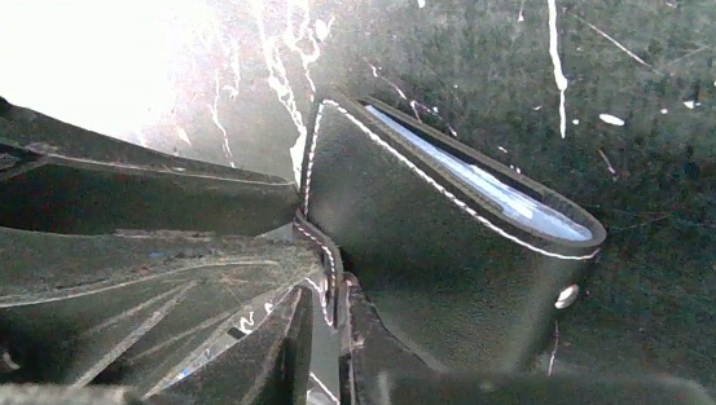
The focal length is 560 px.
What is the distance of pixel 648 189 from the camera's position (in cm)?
11.1

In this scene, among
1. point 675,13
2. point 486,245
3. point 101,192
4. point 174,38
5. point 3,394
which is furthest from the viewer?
point 174,38

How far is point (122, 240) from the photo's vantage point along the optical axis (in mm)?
126

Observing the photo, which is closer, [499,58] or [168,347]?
[499,58]

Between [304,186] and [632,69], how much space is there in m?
0.088

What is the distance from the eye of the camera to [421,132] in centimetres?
13.9

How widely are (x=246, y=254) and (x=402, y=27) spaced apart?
0.219 feet

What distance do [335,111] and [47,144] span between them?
0.068m

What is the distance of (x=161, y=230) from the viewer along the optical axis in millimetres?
151

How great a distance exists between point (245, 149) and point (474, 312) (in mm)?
110

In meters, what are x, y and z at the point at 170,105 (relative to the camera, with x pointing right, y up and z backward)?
(-0.075, 0.039, -0.226)

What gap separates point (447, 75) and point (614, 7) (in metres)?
0.040

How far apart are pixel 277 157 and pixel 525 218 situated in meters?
0.099

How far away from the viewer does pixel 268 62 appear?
0.573 ft

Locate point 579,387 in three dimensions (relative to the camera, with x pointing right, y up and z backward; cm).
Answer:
(1.3, -1.1, -3.4)

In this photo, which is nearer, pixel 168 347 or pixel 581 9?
pixel 581 9

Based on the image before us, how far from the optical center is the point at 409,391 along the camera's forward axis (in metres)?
0.034

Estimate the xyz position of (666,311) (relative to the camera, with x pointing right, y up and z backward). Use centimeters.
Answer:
(6.5, -2.3, -11.8)

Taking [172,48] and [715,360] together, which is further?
[172,48]

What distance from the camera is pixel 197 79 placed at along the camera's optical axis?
20.5 cm

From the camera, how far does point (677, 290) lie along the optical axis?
115 millimetres

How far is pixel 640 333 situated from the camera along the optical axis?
0.124 meters

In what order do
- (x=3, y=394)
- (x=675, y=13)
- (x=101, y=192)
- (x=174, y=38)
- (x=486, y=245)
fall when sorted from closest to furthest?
1. (x=3, y=394)
2. (x=675, y=13)
3. (x=486, y=245)
4. (x=101, y=192)
5. (x=174, y=38)
